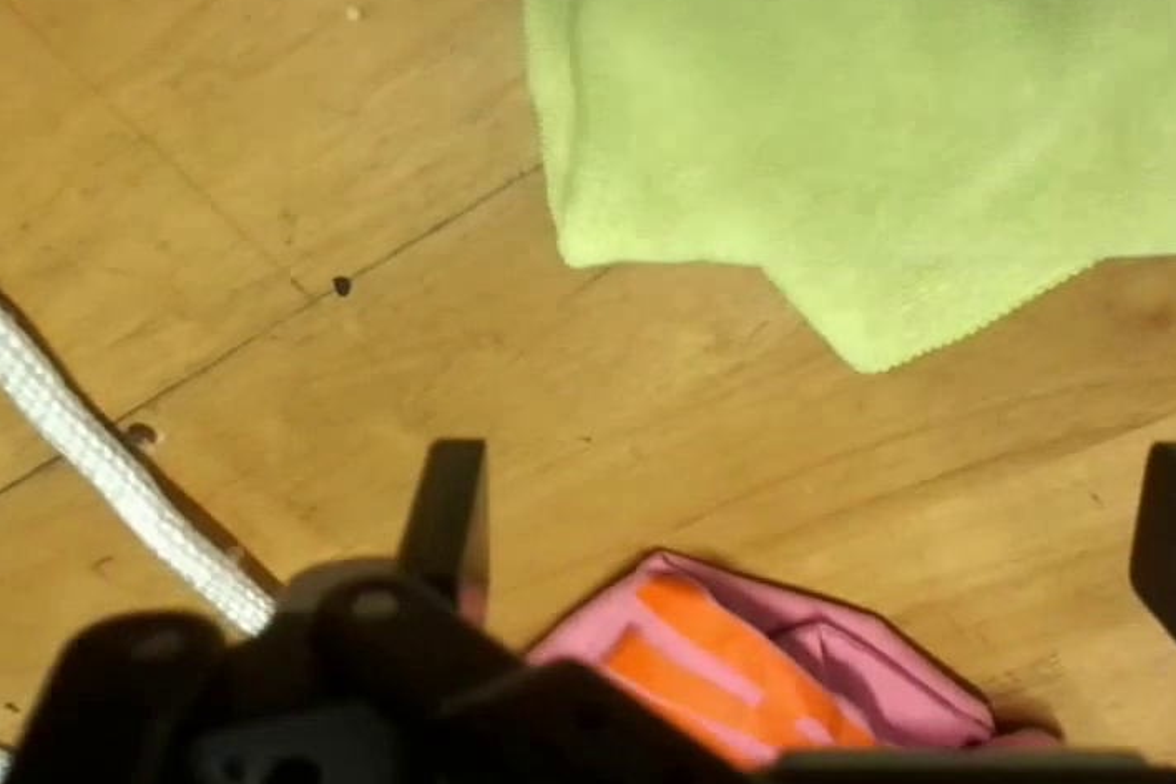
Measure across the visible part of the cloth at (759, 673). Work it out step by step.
Real span: about 14.5 cm
Edge pixels: (568, 615), (983, 742)
Span in pixels = sqrt((983 - 568)^2 + (742 - 615)^2) = 434 px
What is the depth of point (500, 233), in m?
0.308
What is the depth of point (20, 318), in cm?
34.0
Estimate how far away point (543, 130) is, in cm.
26.9
